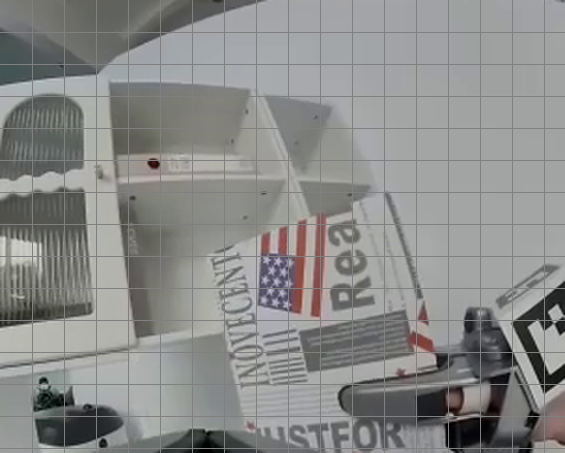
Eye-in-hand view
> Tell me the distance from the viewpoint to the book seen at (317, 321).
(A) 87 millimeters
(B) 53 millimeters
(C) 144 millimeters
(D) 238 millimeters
(D) 238 millimeters
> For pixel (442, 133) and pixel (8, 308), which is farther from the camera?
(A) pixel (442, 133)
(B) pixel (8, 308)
(A) pixel (442, 133)
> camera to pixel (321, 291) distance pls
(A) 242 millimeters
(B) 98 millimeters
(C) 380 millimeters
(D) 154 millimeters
(A) 242 millimeters
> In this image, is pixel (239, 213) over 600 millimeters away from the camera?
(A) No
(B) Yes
(B) Yes
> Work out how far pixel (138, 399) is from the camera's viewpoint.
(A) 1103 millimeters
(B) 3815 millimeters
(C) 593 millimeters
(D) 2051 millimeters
(A) 1103 millimeters
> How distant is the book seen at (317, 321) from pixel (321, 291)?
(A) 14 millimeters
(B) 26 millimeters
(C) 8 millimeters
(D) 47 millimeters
(B) 26 millimeters
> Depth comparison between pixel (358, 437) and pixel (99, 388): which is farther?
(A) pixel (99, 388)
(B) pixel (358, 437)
(A) pixel (99, 388)
